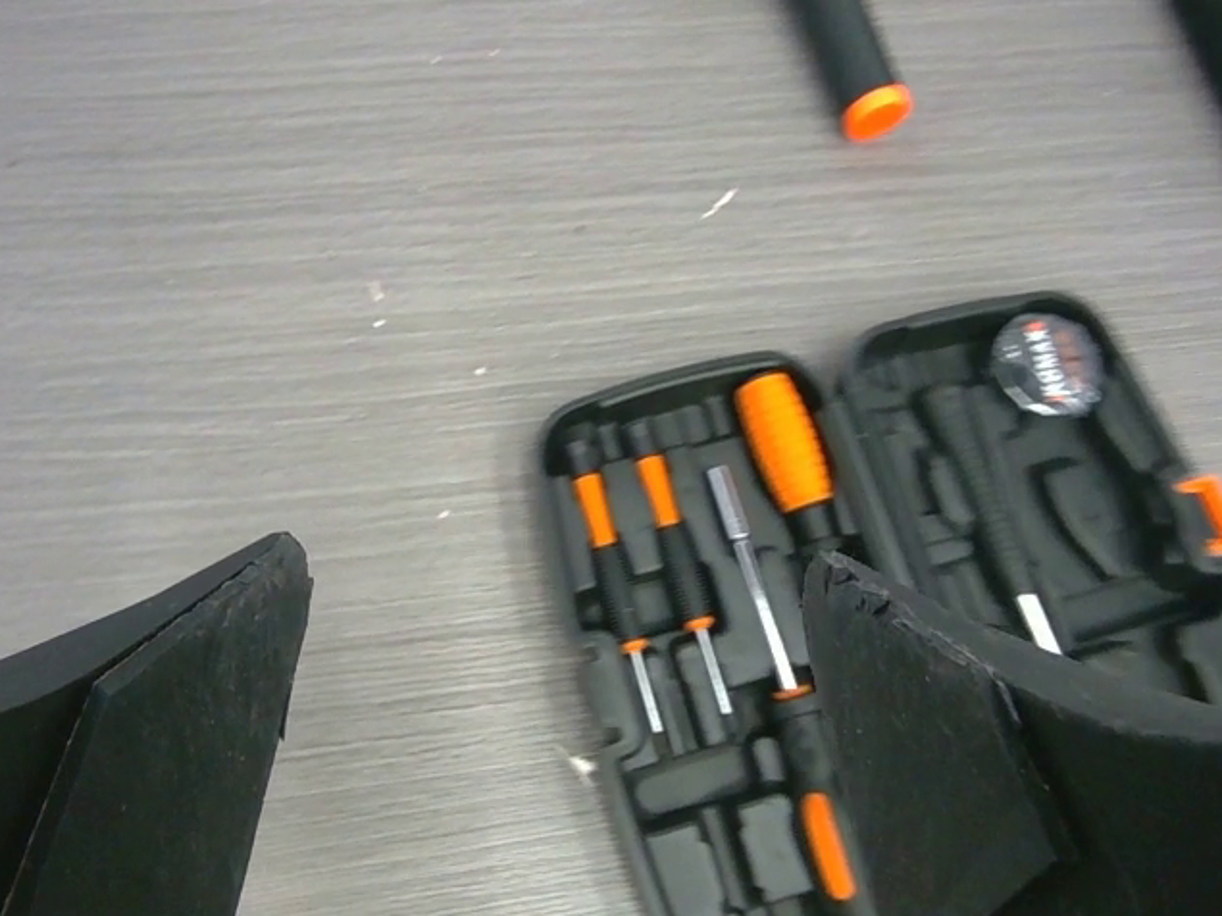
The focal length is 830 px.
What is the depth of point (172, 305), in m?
0.403
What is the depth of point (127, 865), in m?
0.087
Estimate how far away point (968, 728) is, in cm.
8.7
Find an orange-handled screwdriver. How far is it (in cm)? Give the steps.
Pixel: (580, 453)
Edges: (577, 440), (654, 735)
Size in pixels = sqrt((654 - 577)**2 + (735 - 440)**2) = 305 px
Real size ~ 12.8 cm
Depth = focal length * real size / size in pixels = 830 * 12.8 / 305 = 34.8 cm
